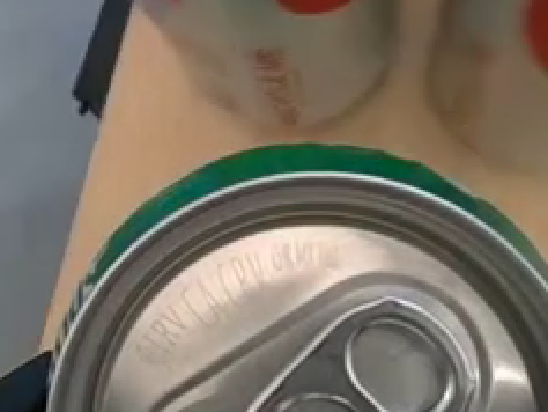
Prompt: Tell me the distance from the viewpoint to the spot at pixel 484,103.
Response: Approx. 7.2 inches

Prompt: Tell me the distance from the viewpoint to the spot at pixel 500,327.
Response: Approx. 3.2 inches

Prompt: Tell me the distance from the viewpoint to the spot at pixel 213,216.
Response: Approx. 3.2 inches

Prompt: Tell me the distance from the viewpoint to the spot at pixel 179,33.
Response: Approx. 6.4 inches

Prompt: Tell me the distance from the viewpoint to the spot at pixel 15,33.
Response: Approx. 45.2 inches

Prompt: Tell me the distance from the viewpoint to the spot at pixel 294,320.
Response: Approx. 3.2 inches

